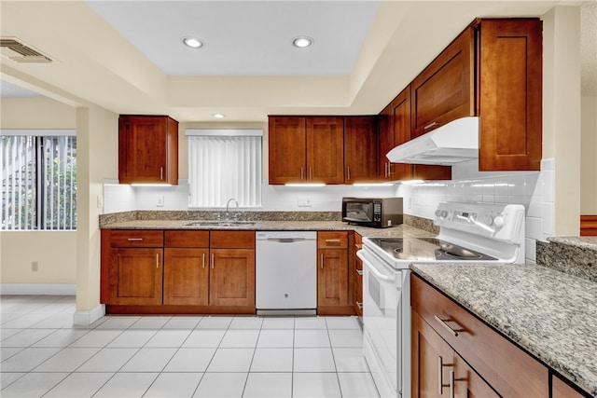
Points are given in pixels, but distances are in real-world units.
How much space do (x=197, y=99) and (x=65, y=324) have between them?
2.52 m

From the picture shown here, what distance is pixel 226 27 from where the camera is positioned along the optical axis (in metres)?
2.14

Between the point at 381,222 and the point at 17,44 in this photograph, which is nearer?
the point at 17,44

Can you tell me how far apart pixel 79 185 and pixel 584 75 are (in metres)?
4.62

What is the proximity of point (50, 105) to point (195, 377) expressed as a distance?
3656mm

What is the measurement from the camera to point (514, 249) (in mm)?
1539

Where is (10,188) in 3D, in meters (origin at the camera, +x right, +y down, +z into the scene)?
(-3.51, -0.13, 3.65)

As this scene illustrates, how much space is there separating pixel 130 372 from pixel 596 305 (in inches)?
101

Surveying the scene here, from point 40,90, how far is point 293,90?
219cm

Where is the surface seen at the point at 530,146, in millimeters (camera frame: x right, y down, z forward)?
(1154, -260, 1489)

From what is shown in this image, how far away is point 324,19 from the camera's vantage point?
2.05 m

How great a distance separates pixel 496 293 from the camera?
1056 millimetres

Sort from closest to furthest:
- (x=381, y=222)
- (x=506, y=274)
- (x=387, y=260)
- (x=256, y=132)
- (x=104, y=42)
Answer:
(x=506, y=274), (x=387, y=260), (x=104, y=42), (x=381, y=222), (x=256, y=132)

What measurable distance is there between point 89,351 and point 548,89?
11.4 ft

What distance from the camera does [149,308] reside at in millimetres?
3082

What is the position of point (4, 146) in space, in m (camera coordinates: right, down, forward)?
(-3.59, -0.64, 3.64)

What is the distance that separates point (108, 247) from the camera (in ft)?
10.0

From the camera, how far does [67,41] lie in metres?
1.79

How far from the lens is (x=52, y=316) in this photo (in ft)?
9.95

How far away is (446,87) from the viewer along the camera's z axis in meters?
1.77

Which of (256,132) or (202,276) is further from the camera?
(256,132)

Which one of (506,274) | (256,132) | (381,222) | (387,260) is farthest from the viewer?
(256,132)

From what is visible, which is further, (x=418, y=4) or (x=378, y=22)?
(x=378, y=22)
